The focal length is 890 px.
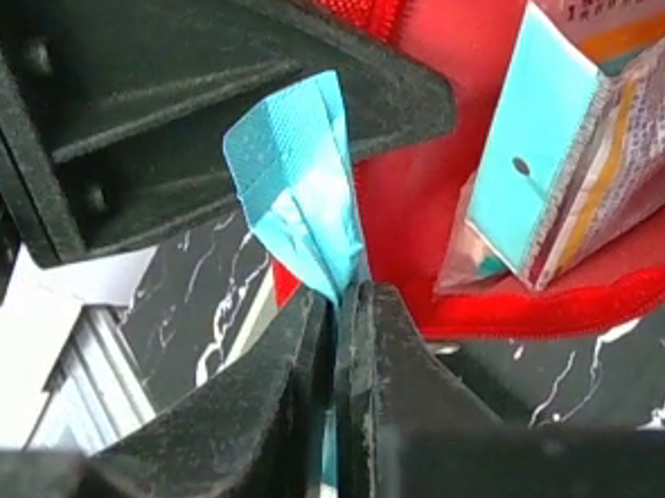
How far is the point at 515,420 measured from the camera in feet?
1.430

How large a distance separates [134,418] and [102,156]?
21.74 inches

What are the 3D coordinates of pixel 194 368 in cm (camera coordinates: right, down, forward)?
(-9.7, 8.4, 64.3)

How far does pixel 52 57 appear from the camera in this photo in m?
0.157

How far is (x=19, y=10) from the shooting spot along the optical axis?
147 millimetres

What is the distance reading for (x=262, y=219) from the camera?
143 mm

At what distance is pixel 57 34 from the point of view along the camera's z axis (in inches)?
6.10

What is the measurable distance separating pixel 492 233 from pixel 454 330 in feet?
0.084

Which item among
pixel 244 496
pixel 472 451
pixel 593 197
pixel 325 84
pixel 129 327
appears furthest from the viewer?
pixel 129 327

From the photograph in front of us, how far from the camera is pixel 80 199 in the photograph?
165 millimetres

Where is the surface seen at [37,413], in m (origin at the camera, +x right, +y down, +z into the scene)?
(-0.256, 0.142, 0.796)

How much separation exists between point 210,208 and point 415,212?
55 millimetres

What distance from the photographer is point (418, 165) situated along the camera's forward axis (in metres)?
0.199

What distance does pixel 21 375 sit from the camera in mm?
760

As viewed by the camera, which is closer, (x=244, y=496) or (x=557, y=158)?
(x=244, y=496)

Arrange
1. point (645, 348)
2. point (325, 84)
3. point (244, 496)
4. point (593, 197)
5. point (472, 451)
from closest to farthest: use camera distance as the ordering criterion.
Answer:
point (472, 451) < point (244, 496) < point (325, 84) < point (593, 197) < point (645, 348)

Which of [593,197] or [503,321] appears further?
[503,321]

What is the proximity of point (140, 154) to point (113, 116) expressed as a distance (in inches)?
0.51

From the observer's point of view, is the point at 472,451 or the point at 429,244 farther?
the point at 429,244

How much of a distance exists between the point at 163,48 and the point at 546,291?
0.104m

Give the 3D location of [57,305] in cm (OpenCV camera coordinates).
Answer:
(-22.1, 4.5, 73.4)

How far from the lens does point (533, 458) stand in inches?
1.33

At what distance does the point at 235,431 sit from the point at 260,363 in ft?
0.067
